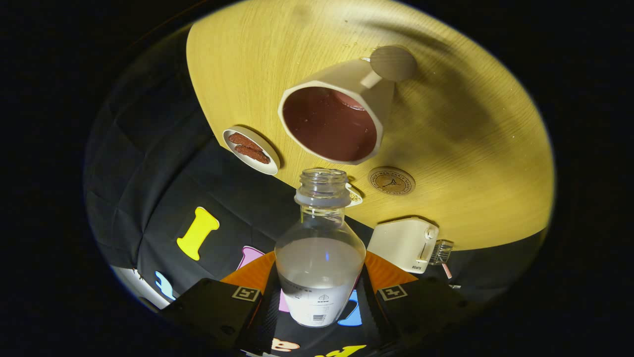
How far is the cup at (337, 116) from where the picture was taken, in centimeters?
It's roughly 16.9 centimeters from the lens.
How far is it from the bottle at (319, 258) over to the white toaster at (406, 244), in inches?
My estimate is 12.9 inches.
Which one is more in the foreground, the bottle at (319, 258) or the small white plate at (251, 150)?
Looks like the bottle.
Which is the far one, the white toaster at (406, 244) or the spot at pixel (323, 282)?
Looks like the white toaster at (406, 244).
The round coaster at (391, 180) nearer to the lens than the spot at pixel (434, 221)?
Yes
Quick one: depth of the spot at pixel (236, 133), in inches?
It's about 15.3 inches away.
